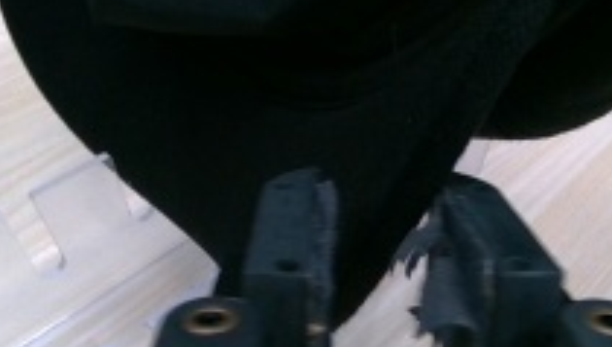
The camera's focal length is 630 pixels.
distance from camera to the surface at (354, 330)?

0.252 meters

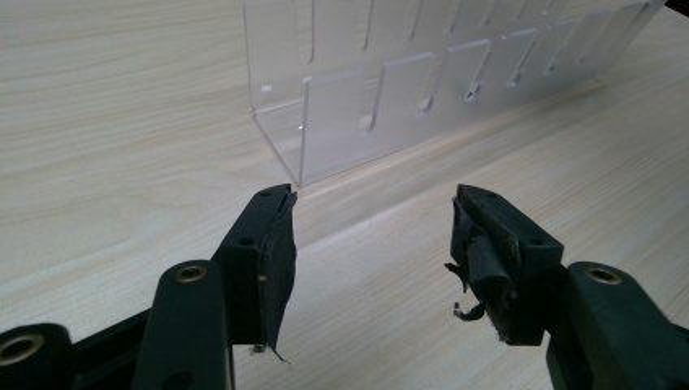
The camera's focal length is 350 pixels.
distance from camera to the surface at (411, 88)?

0.175 meters

